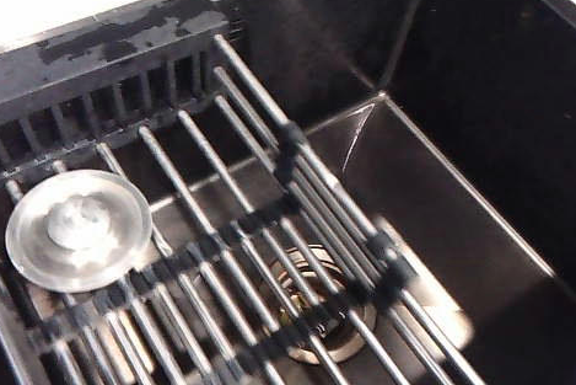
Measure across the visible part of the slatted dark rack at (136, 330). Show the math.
Physical size ~ 19.4 cm
Edges: (12, 364), (358, 209)
Apparent size = sqrt((358 - 12)**2 + (364 - 209)**2) = 379 px
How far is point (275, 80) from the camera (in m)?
0.506
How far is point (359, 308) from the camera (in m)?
0.363
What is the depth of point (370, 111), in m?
0.623
